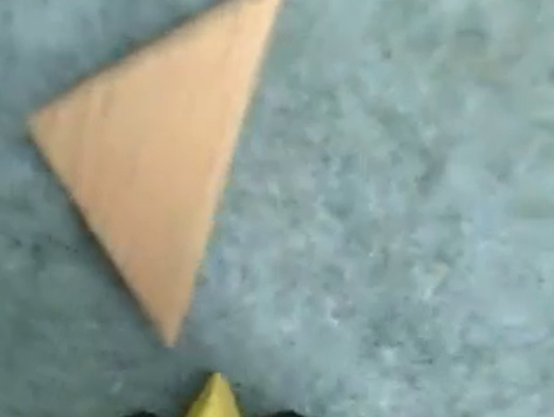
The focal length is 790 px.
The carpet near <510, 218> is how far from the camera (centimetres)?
It's 10.2 centimetres away.
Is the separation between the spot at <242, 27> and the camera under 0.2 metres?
yes
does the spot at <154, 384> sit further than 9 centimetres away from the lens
yes
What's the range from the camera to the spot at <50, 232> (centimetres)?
The spot at <50, 232> sits about 10.7 centimetres away.
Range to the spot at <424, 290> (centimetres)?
The camera is 10.6 centimetres from the spot at <424, 290>.
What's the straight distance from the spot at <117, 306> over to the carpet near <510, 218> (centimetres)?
Roughly 5.4 centimetres in a straight line.
